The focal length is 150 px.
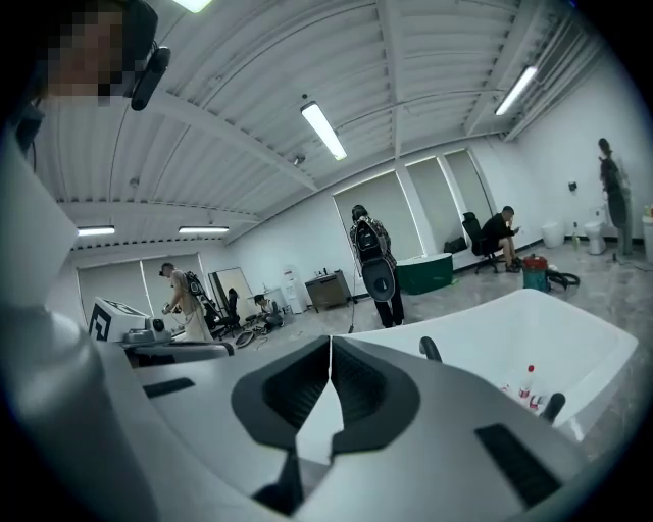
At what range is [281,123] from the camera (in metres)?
1.589

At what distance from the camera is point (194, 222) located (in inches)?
113.63

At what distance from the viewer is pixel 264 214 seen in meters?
3.982

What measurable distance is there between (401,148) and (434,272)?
103.41 inches

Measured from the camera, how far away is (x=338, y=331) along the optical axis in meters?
2.285

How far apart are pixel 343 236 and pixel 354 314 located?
1.803 meters

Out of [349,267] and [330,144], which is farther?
[349,267]

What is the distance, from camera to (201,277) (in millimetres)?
3820

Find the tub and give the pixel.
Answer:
(551,335)

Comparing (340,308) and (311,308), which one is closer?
(340,308)

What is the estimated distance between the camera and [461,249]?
261.6cm

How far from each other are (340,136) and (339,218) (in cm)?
179.5

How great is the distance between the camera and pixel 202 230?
2776mm

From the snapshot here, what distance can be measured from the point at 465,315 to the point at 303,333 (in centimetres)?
246.8

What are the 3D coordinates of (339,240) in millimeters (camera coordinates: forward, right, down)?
(3627, 250, -473)

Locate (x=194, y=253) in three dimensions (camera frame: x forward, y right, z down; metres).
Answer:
(3.754, -4.047, -0.198)

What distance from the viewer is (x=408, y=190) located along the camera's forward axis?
9.878 feet

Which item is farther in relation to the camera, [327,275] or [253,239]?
[253,239]
